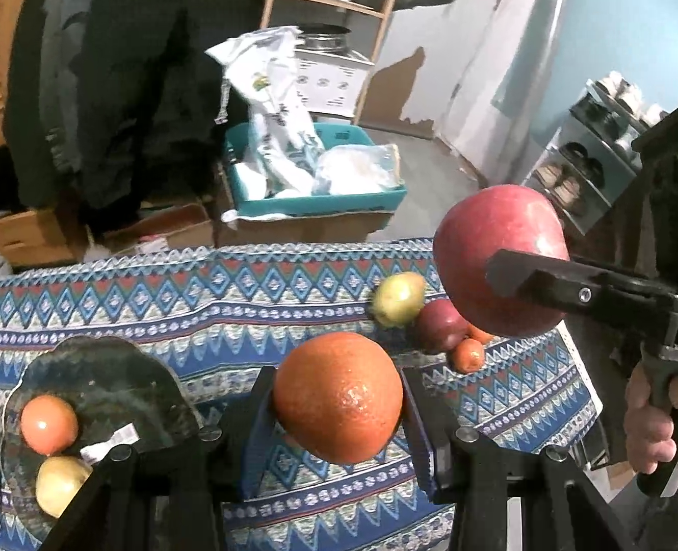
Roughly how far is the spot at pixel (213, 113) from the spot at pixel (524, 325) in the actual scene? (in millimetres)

~584 millimetres

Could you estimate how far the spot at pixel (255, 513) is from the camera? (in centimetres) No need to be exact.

About 21 centimetres.

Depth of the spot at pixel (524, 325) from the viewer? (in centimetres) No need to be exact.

11 centimetres or so.

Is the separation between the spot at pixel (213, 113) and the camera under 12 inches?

no

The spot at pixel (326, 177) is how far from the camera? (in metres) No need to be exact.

0.61 metres, roughly.

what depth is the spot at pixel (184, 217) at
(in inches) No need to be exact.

Somewhere near 28 inches.

